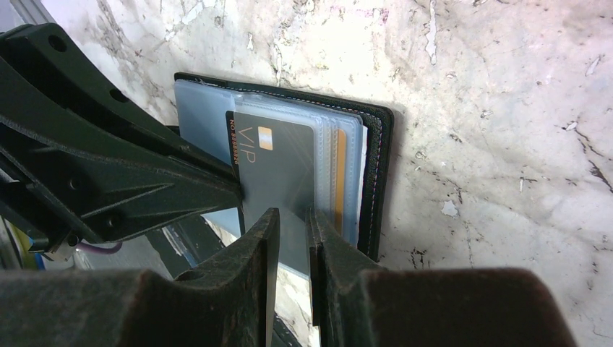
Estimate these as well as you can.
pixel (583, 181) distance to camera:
9.0 centimeters
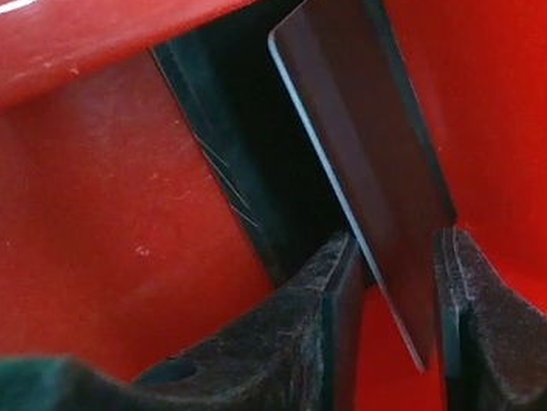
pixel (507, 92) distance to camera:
14.3 centimeters
